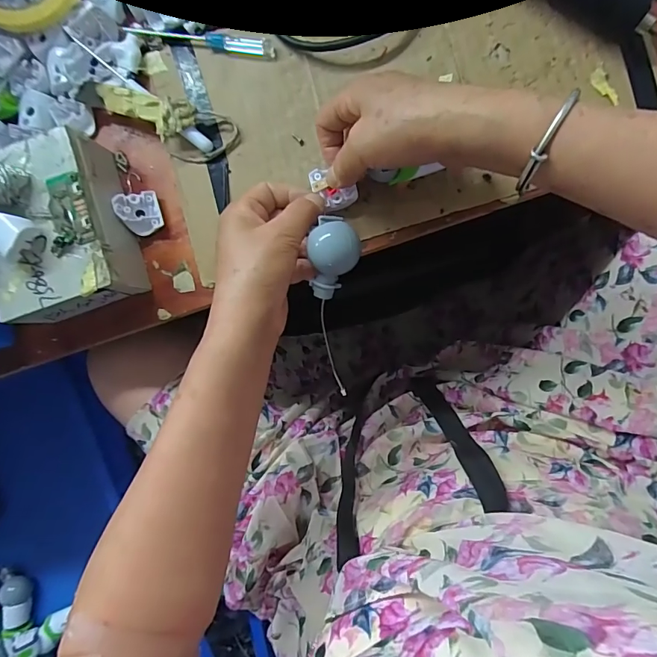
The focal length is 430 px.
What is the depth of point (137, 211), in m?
0.342
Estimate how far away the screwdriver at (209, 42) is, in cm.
33.6
